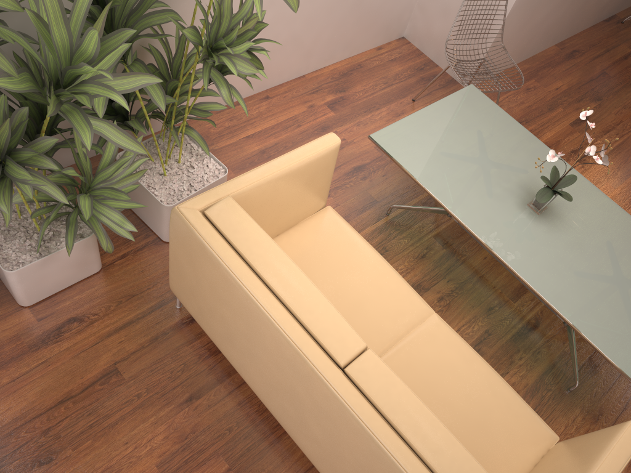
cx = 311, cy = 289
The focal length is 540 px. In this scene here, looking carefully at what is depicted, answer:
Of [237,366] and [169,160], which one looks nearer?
[237,366]

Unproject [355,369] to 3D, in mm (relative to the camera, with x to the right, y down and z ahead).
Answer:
(148, 273, 1844)

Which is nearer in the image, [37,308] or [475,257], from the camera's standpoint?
[37,308]

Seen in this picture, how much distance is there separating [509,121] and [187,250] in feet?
7.03

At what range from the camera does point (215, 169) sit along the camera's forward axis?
113 inches

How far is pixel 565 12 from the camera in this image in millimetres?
4503

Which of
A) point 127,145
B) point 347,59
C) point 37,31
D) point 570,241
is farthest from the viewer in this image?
point 347,59

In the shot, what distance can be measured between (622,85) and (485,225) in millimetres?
3191

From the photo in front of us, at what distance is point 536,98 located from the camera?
442 centimetres

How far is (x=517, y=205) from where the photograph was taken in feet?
9.34

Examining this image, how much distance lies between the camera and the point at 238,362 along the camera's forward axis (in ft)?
7.73

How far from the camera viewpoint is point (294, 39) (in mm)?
3560

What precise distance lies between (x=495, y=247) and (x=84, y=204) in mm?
1876

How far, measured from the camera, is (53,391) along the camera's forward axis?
2391 millimetres

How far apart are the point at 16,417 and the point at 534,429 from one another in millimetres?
2208

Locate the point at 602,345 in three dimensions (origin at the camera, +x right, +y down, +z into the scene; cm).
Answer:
(133, 25, 248)

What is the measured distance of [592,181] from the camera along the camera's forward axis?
4.01 m

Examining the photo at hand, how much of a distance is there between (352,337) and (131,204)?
1.20 m

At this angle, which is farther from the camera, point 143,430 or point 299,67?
point 299,67

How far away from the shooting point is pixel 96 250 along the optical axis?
260 cm

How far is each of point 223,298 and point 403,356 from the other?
835 mm

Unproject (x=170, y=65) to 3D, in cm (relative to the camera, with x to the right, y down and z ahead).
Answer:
(-70, -110, 268)

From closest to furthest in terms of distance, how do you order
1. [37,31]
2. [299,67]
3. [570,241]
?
1. [37,31]
2. [570,241]
3. [299,67]
